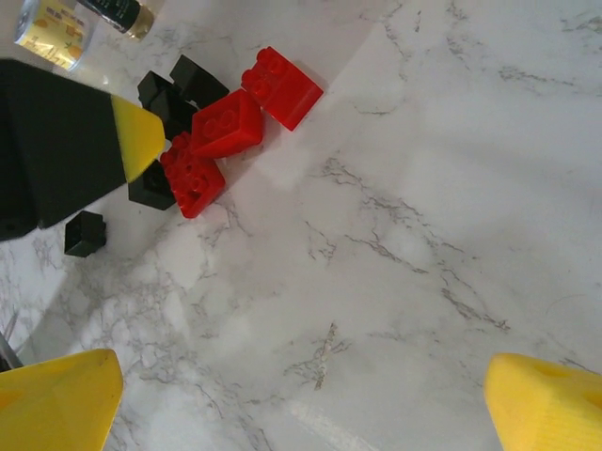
Input: Toward the small bottle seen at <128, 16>: does the red lego seen at <278, 86> go closer to the camera or farther from the camera?
Output: Farther.
Input: Alignment check: must the small bottle move left or right in the picture to be in line with the fixed gripper?
Output: Right.
Input: As seen in the picture, which way should the gripper move horizontally to make room between itself and the red lego seen at <278, 86>?
Output: Right.
Input: In the image, should the red lego seen at <278, 86> move up or down to reach the small bottle?
Output: Up.
